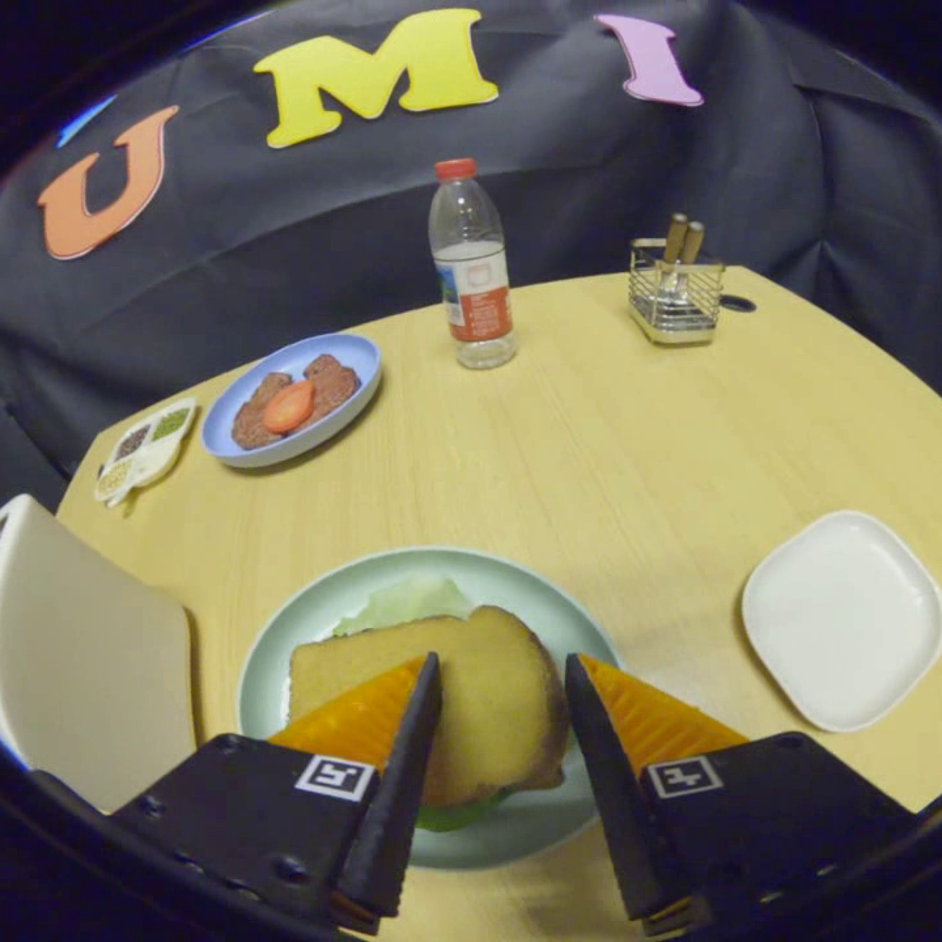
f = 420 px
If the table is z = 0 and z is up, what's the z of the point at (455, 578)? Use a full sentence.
Measured up from the table, the point at (455, 578) is at 1.5 centimetres.
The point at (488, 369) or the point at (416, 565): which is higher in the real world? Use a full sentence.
The one that's higher is the point at (416, 565).
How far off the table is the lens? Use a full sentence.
The lens's height over the table is 22.0 centimetres.
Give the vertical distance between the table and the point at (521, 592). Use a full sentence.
Relative to the table, the height of the point at (521, 592) is 1.7 centimetres.
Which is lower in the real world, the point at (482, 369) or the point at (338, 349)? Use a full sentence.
The one that's lower is the point at (482, 369).
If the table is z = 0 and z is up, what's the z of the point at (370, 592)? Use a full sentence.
Measured up from the table, the point at (370, 592) is at 1.9 centimetres.
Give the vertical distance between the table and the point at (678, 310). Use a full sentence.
Relative to the table, the height of the point at (678, 310) is 5.0 centimetres.
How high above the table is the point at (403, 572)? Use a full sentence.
The point at (403, 572) is 2.0 centimetres above the table.
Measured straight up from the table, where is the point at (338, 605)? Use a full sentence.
Measured up from the table, the point at (338, 605) is at 2.3 centimetres.
